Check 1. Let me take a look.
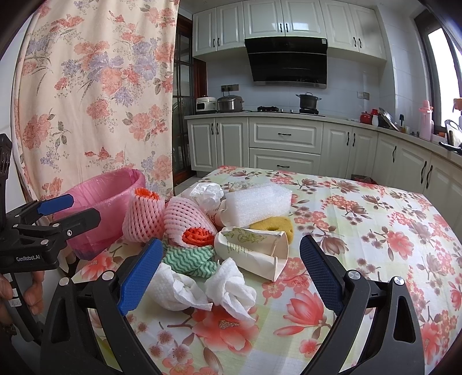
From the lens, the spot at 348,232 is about 11 in away.
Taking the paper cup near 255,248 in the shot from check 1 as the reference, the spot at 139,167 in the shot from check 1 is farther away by 16 in.
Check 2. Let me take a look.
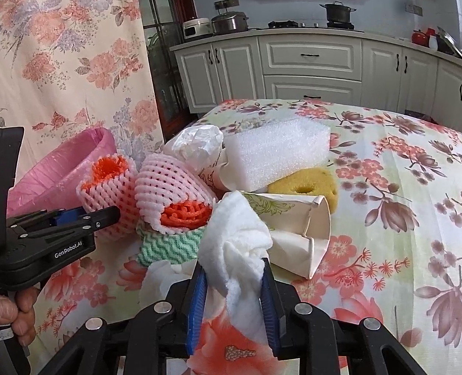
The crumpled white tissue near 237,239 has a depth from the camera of 4 in.
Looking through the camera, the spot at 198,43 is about 62 in away.
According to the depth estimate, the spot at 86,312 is 7 in from the camera.
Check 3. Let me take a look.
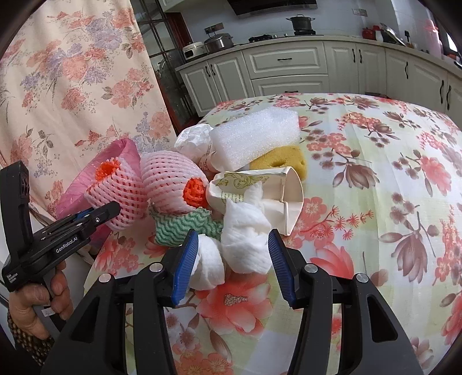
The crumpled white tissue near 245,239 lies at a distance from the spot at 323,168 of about 6 in.
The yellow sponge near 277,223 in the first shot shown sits 10 in from the camera.
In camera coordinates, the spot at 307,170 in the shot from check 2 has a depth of 9 in.
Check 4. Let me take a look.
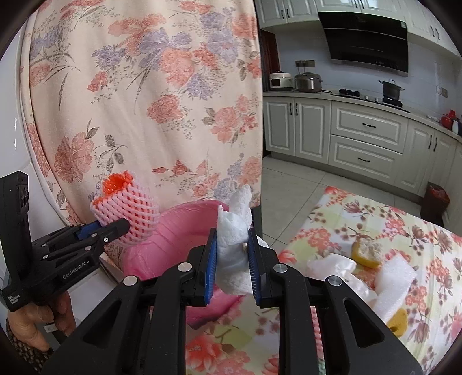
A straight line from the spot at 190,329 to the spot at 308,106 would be 69 in long.
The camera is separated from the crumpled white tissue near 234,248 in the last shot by 5 in.
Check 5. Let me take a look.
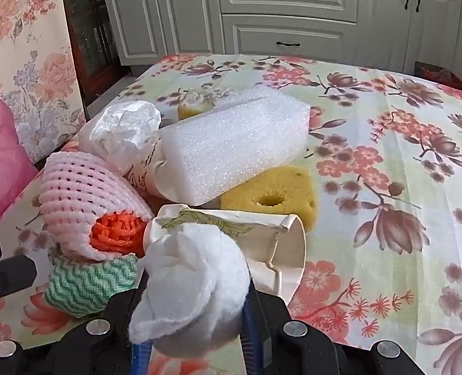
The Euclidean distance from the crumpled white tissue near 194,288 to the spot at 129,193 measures 5 in.
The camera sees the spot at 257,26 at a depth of 60 in.
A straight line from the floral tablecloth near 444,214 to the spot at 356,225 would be 4 in long.
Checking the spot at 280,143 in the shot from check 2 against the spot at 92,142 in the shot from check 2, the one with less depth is the spot at 280,143 in the shot from check 2.
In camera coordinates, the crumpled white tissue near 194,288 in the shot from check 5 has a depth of 3 in.
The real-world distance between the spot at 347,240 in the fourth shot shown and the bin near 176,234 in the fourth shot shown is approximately 15 in.
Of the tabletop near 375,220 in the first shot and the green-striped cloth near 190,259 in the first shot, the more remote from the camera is the tabletop.
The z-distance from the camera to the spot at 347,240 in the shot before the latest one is 12 in.
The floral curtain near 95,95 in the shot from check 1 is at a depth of 15 in.
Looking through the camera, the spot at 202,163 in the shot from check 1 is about 83 in away.
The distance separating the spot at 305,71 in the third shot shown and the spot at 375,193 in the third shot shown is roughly 60 in.
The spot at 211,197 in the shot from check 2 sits 8 in from the camera.
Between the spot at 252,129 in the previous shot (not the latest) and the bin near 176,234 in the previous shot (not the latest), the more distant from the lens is the spot at 252,129 in the previous shot (not the latest).
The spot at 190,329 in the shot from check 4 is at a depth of 10 in.
